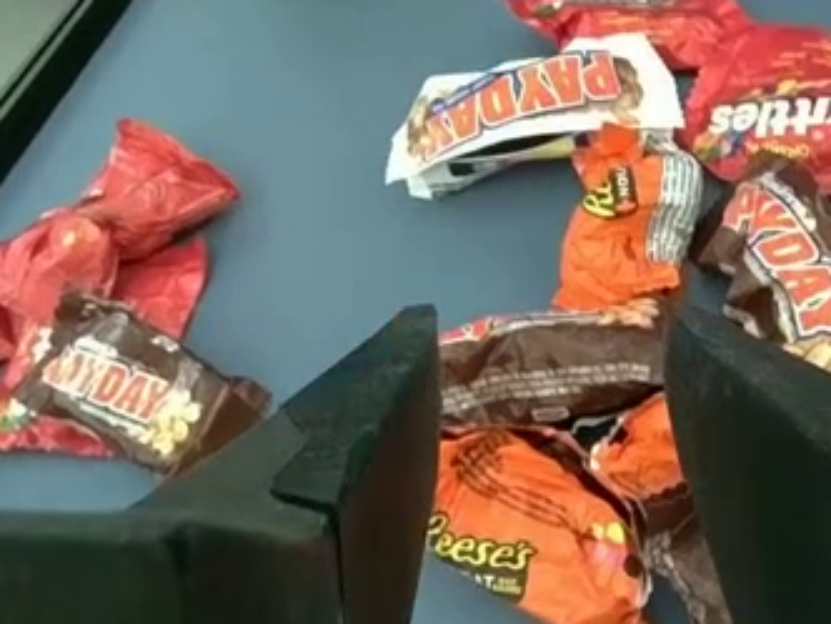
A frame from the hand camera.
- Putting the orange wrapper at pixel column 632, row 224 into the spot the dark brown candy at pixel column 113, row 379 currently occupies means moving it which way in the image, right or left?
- Left.
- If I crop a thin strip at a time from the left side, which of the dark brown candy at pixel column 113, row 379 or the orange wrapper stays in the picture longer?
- The orange wrapper.
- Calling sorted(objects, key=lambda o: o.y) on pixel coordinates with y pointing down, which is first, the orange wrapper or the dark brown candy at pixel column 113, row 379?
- The orange wrapper.
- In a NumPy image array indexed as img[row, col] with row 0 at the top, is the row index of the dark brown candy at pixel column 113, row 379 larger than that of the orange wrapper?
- Yes.
